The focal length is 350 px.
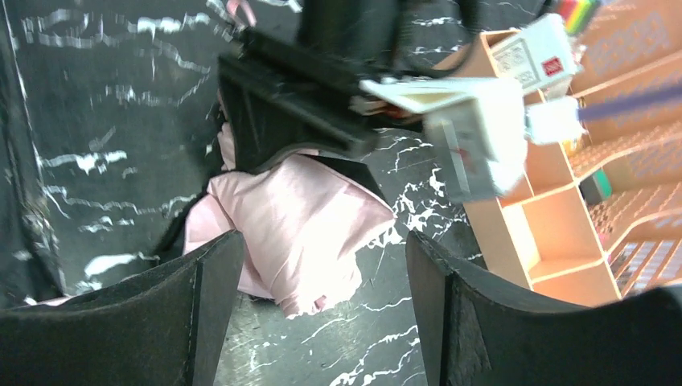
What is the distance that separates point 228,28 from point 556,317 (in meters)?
0.304

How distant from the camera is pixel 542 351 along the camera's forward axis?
5.5 centimetres

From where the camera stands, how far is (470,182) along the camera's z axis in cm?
14.1

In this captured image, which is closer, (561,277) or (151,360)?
(151,360)

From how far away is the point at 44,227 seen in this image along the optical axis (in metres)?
0.198

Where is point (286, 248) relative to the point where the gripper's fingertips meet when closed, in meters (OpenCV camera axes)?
(-0.024, 0.013, 0.055)

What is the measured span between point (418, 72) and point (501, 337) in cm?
15.5

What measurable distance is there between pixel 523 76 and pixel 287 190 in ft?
0.811

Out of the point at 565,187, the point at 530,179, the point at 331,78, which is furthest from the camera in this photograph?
the point at 530,179

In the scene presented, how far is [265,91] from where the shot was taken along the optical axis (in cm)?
17.1

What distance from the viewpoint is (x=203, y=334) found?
0.104 m

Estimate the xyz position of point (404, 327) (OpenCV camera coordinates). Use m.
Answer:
(0.056, 0.117, 0.310)

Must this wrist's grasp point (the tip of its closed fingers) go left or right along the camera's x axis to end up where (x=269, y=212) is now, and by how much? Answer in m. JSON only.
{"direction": "left", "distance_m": 0.035}

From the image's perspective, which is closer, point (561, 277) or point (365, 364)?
point (365, 364)

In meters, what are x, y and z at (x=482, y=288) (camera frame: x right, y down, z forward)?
(0.033, 0.022, 0.082)

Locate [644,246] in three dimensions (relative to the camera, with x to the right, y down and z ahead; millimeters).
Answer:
(430, 71, 489)

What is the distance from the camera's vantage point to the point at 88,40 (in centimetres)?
22.7

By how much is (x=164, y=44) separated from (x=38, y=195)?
131mm

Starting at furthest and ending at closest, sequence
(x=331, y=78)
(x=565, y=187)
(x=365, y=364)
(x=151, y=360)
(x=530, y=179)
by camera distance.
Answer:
(x=530, y=179), (x=565, y=187), (x=365, y=364), (x=331, y=78), (x=151, y=360)

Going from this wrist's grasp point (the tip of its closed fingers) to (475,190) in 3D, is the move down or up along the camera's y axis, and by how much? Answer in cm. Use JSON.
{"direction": "up", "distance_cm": 2.0}

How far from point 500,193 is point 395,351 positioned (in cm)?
21.3

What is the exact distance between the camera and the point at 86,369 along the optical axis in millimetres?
58

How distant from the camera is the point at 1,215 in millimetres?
190

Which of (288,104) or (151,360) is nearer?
(151,360)

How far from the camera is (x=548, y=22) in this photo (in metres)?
0.294

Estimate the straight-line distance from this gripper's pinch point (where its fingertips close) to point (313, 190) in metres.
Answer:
0.070

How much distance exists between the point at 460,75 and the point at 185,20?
0.245 metres
